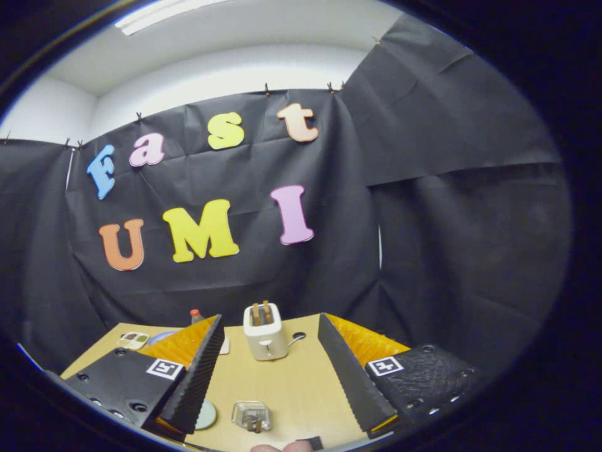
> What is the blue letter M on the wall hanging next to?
The M is yellow, not blue; it's between the U and the I.
> How far would I have to move to get from the spot seen at (134,341) to point (324,206) in a straight line, in cm? Number only.
122.4
> What's the depth of point (324,206) in this frame, in cm? Number only.
101.6
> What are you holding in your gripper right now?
Nothing; the jaws are open and empty.
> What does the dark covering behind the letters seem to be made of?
Black fabric or similar sheeting.
> Tell me if point (230,156) is farther away than point (379,120).
yes
